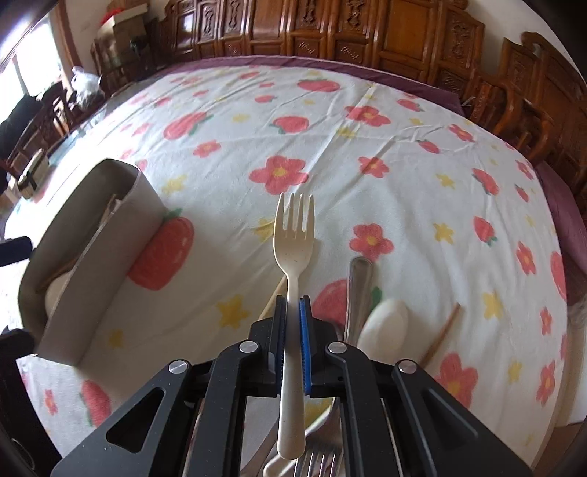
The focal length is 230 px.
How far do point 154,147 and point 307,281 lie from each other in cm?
29.4

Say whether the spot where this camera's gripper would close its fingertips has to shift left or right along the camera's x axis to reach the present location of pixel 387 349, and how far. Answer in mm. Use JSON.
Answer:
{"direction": "right", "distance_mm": 56}

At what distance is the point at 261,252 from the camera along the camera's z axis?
0.172 metres

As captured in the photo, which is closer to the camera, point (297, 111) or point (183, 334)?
point (183, 334)

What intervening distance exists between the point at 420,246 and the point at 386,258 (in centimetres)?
3.6

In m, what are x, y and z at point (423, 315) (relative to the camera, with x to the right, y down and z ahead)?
(0.096, 0.050, 0.141)

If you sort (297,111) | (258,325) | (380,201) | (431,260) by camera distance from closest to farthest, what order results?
(258,325) → (431,260) → (380,201) → (297,111)

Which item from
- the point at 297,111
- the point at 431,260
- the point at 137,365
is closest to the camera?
the point at 137,365

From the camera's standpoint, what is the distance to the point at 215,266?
16.8 cm

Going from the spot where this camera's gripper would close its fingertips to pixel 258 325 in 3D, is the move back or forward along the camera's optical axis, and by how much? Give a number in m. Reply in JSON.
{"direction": "back", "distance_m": 0.034}

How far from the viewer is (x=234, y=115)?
0.285 meters

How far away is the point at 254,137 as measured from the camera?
24.9cm

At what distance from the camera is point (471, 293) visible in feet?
0.474

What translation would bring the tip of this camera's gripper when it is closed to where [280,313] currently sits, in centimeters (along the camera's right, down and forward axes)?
(-0.6, -0.6, -2.7)

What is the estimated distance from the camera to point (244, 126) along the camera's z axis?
10.43 inches

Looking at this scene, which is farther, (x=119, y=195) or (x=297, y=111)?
(x=297, y=111)

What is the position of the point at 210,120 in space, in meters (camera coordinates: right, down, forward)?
(-0.122, -0.190, 0.284)

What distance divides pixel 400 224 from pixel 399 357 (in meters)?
0.110

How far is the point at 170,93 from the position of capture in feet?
1.289

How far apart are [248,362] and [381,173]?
0.212 m

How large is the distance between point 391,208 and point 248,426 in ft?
0.678

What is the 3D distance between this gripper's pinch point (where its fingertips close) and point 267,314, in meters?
0.028

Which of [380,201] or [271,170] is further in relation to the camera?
[271,170]

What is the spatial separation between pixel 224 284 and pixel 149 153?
0.244 m

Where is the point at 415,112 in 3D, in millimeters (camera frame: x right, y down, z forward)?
(209, -230, 291)

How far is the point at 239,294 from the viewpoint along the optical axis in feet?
0.512

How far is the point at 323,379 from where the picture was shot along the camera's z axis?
0.067 m
